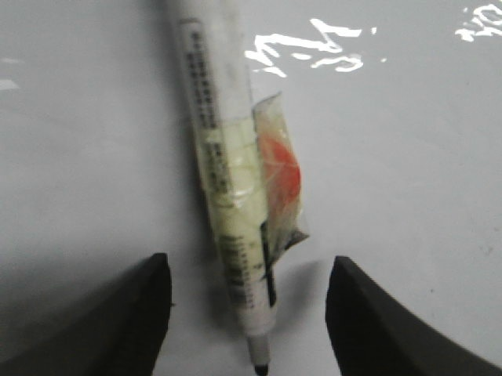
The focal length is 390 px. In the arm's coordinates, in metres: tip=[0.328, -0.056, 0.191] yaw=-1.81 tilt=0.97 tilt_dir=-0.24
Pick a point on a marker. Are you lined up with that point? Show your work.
Marker: at (208, 31)
Spot straight below the gripper: (250, 282)
Gap right in the image ≈ -0.011 m
Gap up in the image ≈ 0.030 m
Image right, in the arm's axes = (cos(yaw), sin(yaw)) = (cos(-1.81), sin(-1.81)) = (-0.237, -0.972)
Image up, in the arm's axes = (-sin(yaw), cos(yaw)) = (0.972, -0.237)
Move = gap right * image right + gap up * image up = -0.011 * (-0.237, -0.972) + 0.030 * (0.972, -0.237) = (0.032, 0.004) m
Goal = tip + move = (0.328, -0.056) + (0.032, 0.004) = (0.360, -0.052) m
Length of the move = sqrt(0.032^2 + 0.004^2) = 0.032 m
Lined up (within 0.02 m)? 0.032 >= 0.02, so no
